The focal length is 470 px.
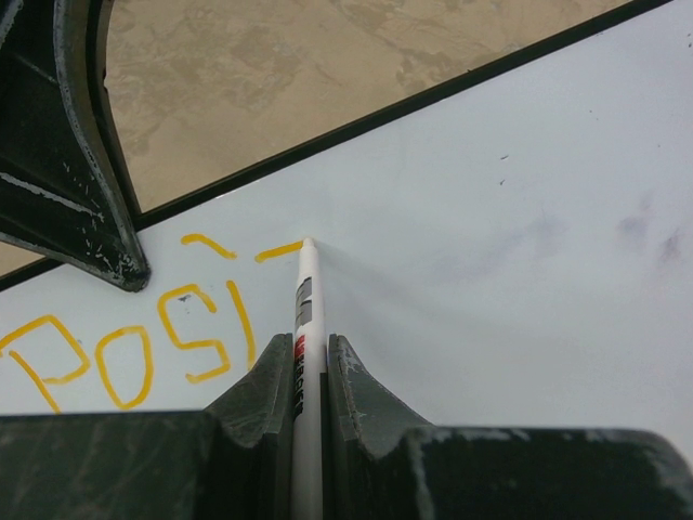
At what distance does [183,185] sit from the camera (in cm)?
41.0

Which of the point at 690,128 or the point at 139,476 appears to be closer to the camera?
the point at 139,476

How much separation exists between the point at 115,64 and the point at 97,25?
34.8 centimetres

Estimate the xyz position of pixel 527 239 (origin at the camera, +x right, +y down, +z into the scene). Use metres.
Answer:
(0.079, -0.009, 0.210)

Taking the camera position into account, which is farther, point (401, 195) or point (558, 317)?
point (558, 317)

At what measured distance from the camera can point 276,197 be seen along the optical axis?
0.189 m

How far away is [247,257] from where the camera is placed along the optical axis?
0.638 ft

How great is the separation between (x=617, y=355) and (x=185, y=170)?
1.157ft

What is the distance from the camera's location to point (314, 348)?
124mm

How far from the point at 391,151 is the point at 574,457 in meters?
0.167

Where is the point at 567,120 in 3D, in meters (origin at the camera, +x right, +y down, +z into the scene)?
(0.090, -0.057, 0.197)

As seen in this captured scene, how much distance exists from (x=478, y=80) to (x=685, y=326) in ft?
0.517

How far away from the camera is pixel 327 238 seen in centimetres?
19.7

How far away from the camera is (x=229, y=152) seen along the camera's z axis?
0.415m

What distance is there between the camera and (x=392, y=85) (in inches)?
16.40

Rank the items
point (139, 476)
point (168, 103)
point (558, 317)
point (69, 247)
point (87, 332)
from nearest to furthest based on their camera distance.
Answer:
point (139, 476) → point (69, 247) → point (87, 332) → point (558, 317) → point (168, 103)

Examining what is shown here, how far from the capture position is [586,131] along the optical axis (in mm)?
200
